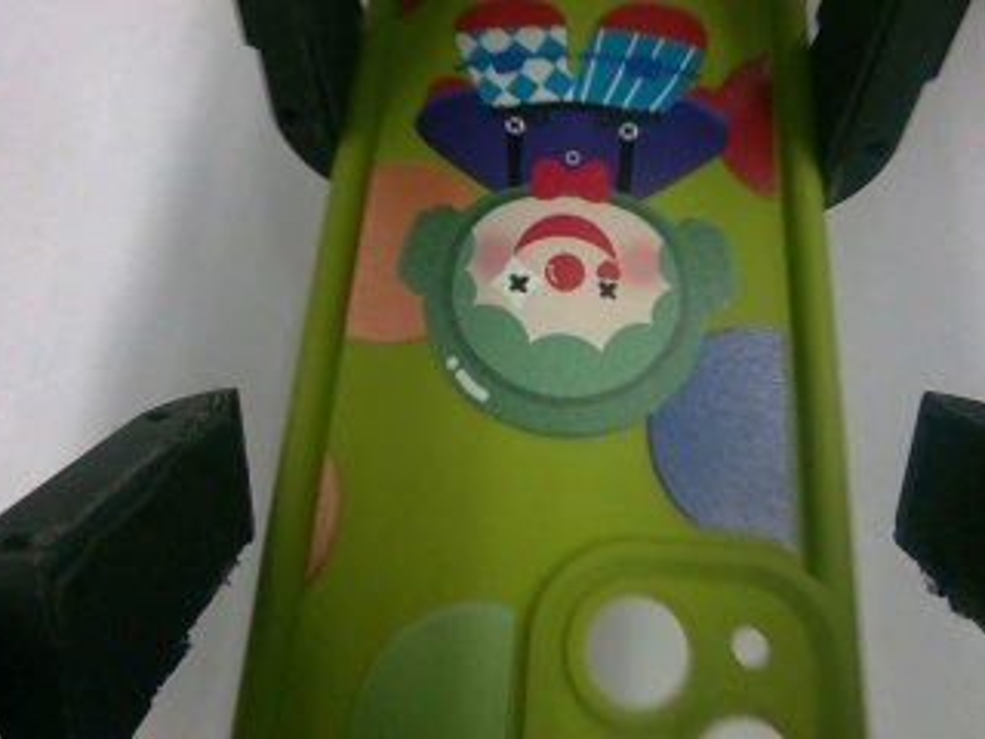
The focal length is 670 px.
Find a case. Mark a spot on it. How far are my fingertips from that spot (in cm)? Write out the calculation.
Where the fingertips would meet: pixel (574, 407), depth ≈ 11.2 cm
Case: pixel (555, 463), depth ≈ 8.7 cm
Forward = object depth − fingertip depth = 8.7 − 11.2 = -2.5 cm
Right of the fingertips ≈ -0.5 cm
Down from the fingertips ≈ 0.6 cm
Straight-line distance = √(forward² + right² + down²) = √((-2.5)² + (-0.5)² + 0.6²) = 2.6 cm
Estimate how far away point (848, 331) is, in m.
0.19
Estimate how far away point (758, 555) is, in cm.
8.3
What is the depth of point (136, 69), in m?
0.23
